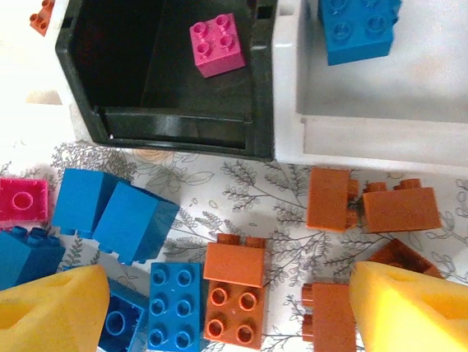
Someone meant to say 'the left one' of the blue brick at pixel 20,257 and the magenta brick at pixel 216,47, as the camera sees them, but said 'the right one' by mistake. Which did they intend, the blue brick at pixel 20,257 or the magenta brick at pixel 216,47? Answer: the blue brick
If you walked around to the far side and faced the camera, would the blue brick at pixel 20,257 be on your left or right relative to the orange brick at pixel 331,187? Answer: right
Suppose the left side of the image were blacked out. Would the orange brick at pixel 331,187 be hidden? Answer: no
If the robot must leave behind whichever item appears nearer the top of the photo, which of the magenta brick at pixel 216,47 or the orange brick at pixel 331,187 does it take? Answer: the orange brick
